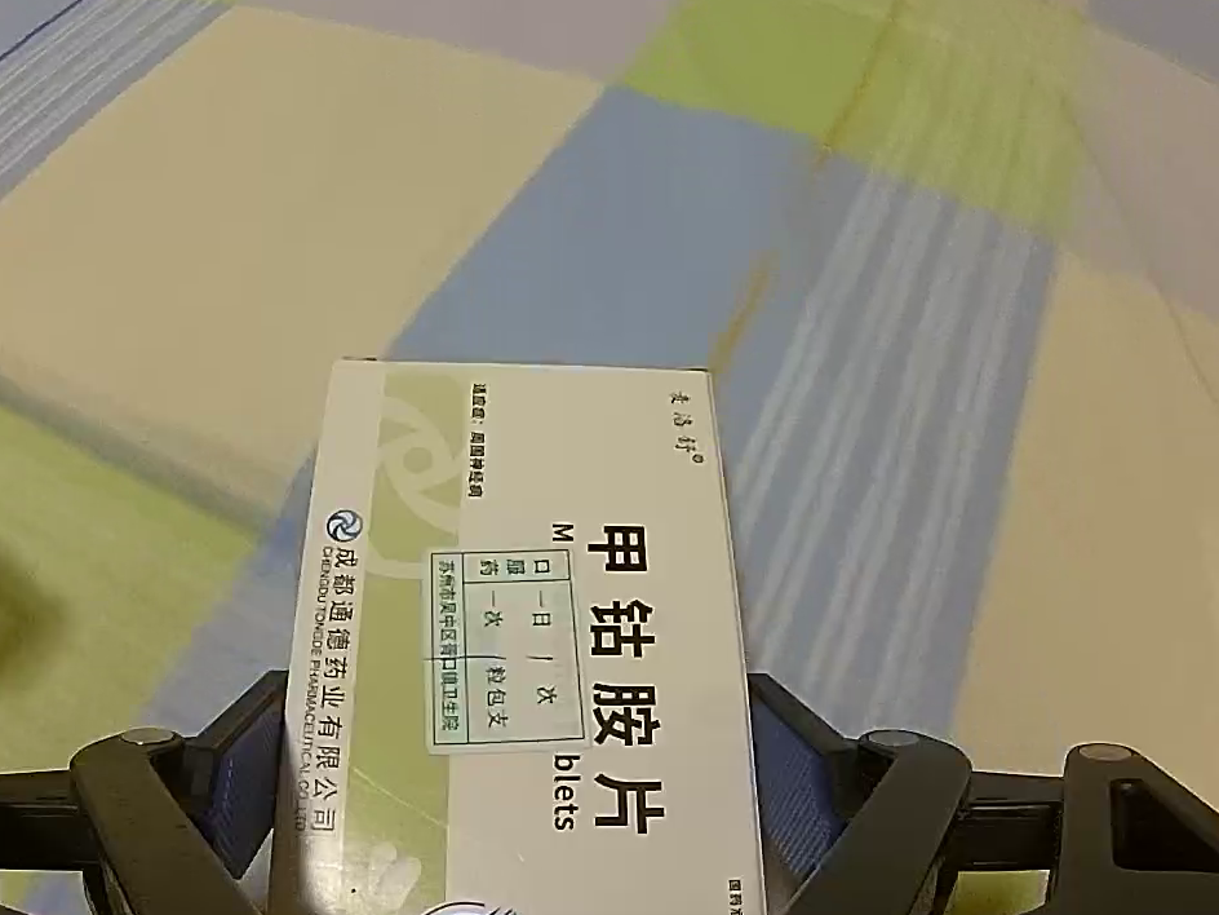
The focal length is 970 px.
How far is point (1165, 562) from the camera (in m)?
0.19
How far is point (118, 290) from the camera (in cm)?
23.4
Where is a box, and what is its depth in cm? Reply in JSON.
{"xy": [518, 712], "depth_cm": 12.4}
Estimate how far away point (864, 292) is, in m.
0.23
